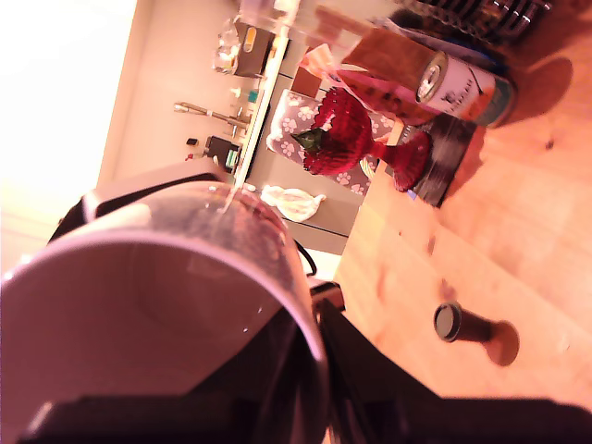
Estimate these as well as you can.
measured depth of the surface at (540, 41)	42 centimeters
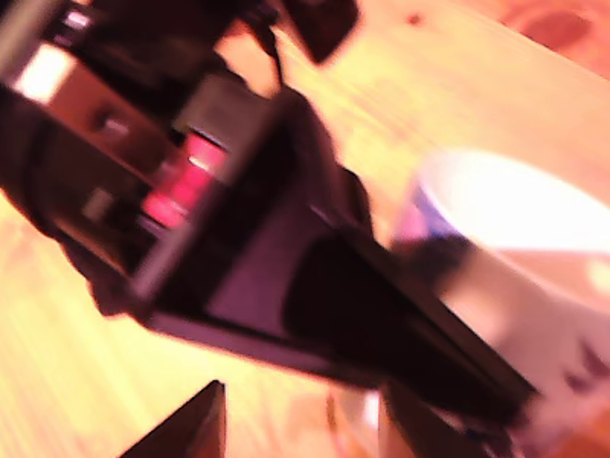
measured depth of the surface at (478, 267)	17 centimeters
